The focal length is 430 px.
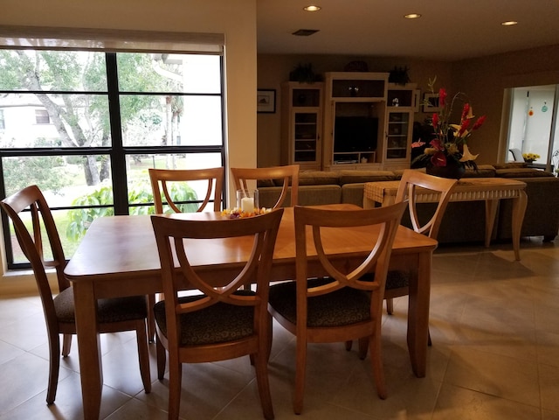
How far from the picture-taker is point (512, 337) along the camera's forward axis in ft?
8.34

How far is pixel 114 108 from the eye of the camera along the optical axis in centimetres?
332

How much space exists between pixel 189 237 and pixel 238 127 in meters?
2.07

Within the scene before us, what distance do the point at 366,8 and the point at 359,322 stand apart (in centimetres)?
309

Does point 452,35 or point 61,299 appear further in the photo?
point 452,35

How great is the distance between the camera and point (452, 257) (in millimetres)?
3979

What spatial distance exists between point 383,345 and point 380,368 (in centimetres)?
55

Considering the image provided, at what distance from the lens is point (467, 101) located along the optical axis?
7320 millimetres

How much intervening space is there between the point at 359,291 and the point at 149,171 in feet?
4.72

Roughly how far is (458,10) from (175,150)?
9.41 ft

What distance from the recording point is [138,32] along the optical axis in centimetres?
306

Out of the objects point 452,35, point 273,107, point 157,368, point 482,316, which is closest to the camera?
point 157,368

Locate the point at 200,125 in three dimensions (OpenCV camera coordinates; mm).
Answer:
(-659, -703, 3566)

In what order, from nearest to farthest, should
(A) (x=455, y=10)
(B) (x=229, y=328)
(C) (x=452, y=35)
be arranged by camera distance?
1. (B) (x=229, y=328)
2. (A) (x=455, y=10)
3. (C) (x=452, y=35)

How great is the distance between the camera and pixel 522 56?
6.21 meters

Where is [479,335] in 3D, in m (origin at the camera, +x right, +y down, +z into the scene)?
(1.19, 0.75, 2.56)

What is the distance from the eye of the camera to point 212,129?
11.8 feet

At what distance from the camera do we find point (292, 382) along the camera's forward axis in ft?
6.87

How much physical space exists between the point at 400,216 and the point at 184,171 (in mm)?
1478

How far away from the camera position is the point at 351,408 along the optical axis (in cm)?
191

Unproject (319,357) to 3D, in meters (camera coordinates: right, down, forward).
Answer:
(0.22, 0.80, 2.33)

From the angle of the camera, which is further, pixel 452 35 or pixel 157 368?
pixel 452 35

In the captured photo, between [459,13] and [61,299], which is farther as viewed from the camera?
[459,13]
